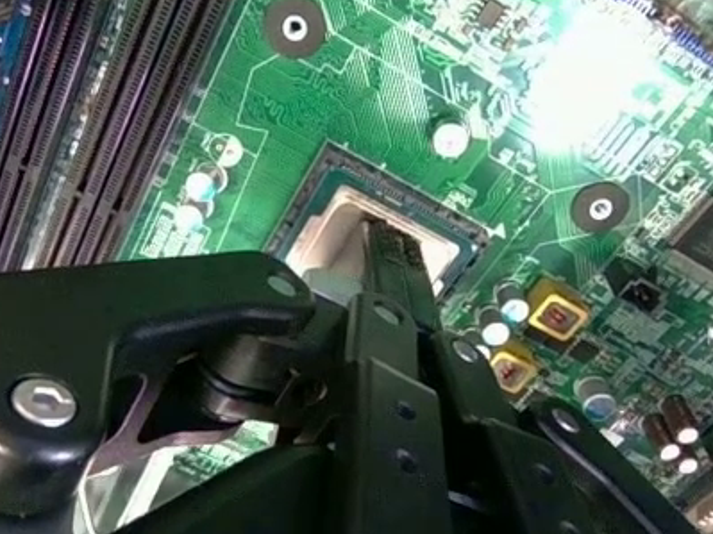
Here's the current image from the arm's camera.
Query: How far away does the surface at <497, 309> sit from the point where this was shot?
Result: Close to 16.5 cm.
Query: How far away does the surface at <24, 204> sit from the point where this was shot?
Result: Close to 15.3 cm.
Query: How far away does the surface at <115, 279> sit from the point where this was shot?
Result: Close to 9.3 cm.
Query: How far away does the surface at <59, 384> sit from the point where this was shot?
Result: Close to 7.2 cm.
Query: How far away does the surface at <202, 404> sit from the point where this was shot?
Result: Close to 10.8 cm.
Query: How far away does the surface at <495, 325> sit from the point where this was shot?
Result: Close to 16.3 cm.
